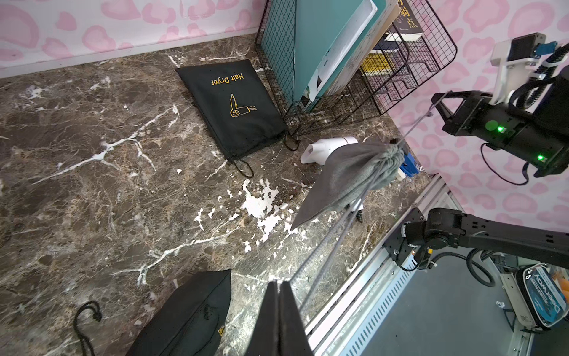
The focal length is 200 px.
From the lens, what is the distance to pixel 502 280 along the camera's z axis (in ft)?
2.294

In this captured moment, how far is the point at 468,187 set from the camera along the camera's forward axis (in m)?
0.712

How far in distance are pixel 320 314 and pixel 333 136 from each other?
0.454 meters

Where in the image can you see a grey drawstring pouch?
[347, 176]

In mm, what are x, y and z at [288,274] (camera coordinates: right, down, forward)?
(24, 206, 453)

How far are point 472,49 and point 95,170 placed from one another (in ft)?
3.237

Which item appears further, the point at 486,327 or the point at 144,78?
the point at 486,327

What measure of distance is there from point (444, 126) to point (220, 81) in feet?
1.626

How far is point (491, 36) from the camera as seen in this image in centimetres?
53.7

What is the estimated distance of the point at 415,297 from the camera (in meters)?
0.556

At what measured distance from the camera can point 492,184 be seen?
0.661m

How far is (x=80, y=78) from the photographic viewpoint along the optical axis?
1.357ft

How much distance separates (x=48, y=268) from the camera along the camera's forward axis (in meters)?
0.318

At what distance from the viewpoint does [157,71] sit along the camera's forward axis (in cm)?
48.0

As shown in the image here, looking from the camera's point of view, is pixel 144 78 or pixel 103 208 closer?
pixel 103 208

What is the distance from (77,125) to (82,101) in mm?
51

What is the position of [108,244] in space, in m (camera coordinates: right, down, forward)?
(-0.301, 0.111, 0.354)

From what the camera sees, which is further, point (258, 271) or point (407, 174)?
point (407, 174)
